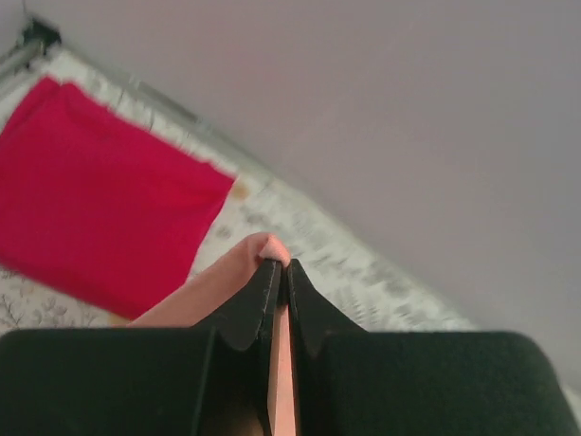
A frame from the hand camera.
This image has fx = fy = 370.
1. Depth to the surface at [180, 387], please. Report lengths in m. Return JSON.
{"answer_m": 0.031}
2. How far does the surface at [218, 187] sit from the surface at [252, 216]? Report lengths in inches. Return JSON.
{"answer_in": 2.5}
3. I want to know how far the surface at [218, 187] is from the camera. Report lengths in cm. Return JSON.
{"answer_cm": 46.8}
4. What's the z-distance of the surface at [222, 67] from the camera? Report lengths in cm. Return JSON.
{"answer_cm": 43.9}
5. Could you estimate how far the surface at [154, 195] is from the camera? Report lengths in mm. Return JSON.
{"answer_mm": 422}
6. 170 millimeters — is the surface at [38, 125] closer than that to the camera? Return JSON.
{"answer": false}
